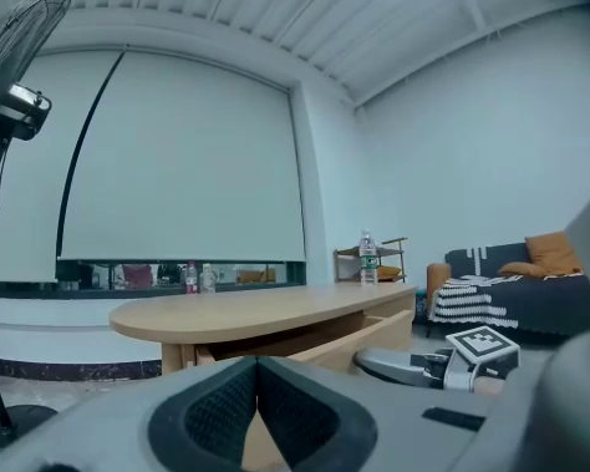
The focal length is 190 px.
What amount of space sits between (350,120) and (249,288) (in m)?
2.407

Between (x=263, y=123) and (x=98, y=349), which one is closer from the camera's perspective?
(x=98, y=349)

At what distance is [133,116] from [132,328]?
5.090 feet

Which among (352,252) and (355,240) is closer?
(352,252)

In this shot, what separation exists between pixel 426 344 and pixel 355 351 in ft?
4.499

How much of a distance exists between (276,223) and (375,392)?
1478mm

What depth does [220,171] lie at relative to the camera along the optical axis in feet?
4.239

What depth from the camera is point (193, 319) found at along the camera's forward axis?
0.719ft

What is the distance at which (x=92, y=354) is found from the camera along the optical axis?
440 millimetres

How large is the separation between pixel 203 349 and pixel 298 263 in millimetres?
1522

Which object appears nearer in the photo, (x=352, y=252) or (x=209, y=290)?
(x=209, y=290)

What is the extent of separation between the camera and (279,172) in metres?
1.647

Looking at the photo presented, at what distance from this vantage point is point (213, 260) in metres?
1.139

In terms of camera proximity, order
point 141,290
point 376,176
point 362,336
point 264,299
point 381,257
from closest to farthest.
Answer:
point 362,336, point 264,299, point 141,290, point 381,257, point 376,176

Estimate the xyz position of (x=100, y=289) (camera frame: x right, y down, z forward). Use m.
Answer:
(-1.196, 0.292, 0.751)

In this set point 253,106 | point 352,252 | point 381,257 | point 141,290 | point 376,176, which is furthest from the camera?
point 376,176

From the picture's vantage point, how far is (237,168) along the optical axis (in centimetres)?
138.4

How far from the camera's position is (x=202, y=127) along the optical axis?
126.6cm

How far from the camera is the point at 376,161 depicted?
233.2cm

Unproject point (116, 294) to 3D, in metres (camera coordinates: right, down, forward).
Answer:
(-1.072, 0.324, 0.784)

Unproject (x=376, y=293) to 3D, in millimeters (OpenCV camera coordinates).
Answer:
(223, 147, 484)

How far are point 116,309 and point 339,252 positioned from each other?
4.795 feet

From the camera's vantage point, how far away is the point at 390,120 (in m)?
2.214
